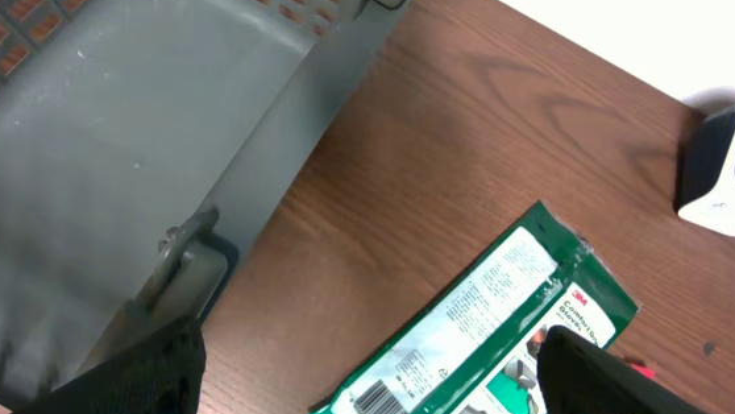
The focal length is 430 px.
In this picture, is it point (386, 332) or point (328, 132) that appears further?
point (328, 132)

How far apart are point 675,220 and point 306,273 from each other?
40.0 centimetres

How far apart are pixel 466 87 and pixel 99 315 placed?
1.319 feet

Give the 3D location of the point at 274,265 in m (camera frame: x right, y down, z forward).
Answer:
(-0.081, 0.051, 0.375)

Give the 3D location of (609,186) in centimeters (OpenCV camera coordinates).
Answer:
(26.0, -2.2, 45.9)

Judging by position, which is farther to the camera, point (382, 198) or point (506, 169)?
point (506, 169)

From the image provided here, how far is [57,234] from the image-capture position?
0.336 m

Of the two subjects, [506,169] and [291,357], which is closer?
[291,357]

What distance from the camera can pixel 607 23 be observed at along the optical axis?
0.467 m

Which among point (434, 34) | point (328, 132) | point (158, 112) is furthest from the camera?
point (434, 34)

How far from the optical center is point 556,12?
0.483 m

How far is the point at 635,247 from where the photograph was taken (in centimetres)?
44.4

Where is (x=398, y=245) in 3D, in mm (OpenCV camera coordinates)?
(29, 36, 400)

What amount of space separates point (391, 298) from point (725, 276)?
1.201 ft

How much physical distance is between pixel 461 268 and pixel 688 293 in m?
0.248

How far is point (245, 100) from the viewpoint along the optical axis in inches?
15.32

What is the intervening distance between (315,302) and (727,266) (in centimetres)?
44.1

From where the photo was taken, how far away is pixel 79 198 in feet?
1.132

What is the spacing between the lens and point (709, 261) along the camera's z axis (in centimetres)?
45.6

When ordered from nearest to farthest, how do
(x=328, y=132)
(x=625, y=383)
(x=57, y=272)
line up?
(x=625, y=383) → (x=57, y=272) → (x=328, y=132)

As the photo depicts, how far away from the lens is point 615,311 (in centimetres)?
40.2

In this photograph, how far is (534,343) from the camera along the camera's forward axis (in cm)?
37.4

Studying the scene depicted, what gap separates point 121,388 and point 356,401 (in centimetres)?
30.6
